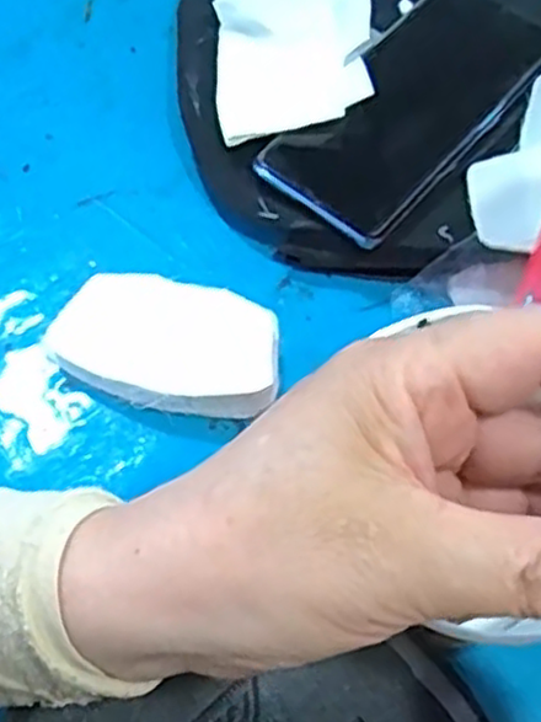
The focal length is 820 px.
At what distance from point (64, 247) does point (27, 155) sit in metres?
0.06

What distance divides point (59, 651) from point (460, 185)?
307mm

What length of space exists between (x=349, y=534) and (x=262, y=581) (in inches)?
0.81

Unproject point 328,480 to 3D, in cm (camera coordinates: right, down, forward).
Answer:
(1.2, 2.5, 17.0)

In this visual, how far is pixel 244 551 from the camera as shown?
16.8 centimetres

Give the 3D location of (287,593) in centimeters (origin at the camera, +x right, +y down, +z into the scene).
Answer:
(0.3, 4.8, 16.3)

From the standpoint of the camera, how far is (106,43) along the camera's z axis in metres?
0.48

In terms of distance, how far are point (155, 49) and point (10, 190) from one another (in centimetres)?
11.3

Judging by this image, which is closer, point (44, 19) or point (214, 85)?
point (214, 85)

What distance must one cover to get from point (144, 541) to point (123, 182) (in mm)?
287

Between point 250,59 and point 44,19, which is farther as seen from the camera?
point 44,19

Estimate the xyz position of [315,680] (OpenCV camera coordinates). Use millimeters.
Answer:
(15, 107, 260)

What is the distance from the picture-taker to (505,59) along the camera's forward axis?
42.8cm

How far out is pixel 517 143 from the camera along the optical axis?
0.42 meters

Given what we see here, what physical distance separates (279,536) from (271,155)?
277 mm

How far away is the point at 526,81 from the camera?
0.43 meters

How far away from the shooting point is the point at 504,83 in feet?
1.40

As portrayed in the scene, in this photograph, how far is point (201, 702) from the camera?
254mm

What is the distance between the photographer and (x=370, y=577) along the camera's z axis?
16.2 cm

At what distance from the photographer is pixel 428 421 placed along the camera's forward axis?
184 mm
